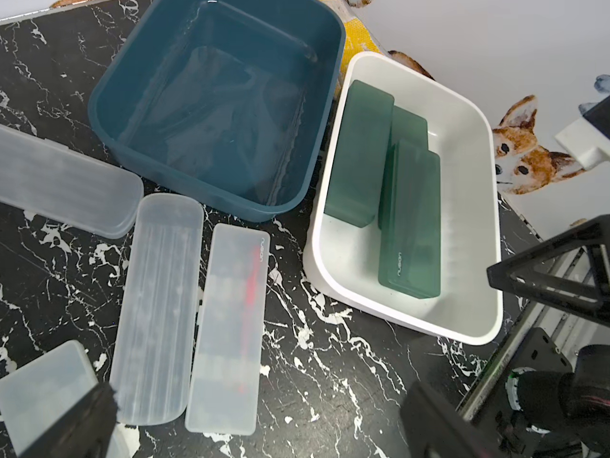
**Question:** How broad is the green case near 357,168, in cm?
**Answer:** 6.9

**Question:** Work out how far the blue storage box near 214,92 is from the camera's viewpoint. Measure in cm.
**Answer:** 45.7

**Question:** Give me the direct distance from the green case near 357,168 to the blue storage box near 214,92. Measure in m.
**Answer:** 0.223

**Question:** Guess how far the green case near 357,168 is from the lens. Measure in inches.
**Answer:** 16.1

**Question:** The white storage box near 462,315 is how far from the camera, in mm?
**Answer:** 403

